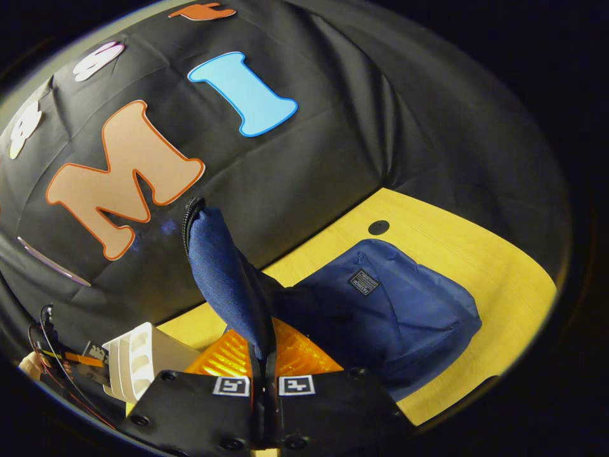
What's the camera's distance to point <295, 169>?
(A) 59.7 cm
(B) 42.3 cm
(B)
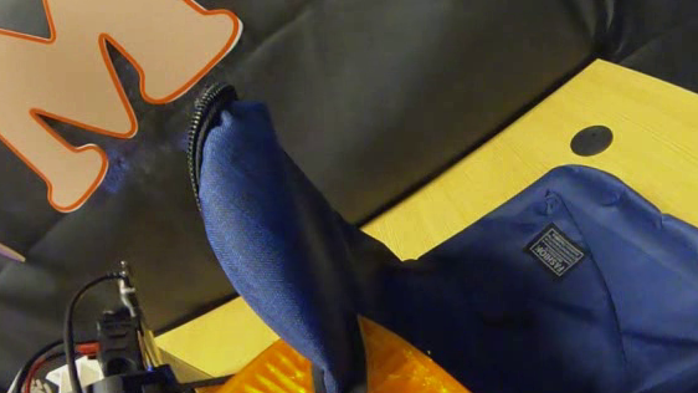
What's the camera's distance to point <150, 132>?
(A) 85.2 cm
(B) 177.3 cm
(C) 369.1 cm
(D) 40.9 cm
(D)
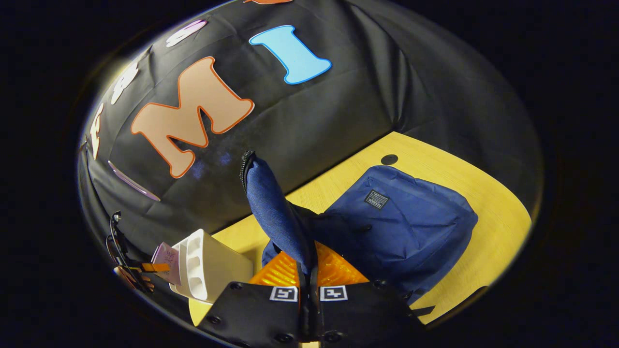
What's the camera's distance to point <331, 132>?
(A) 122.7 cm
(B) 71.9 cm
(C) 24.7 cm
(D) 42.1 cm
(D)
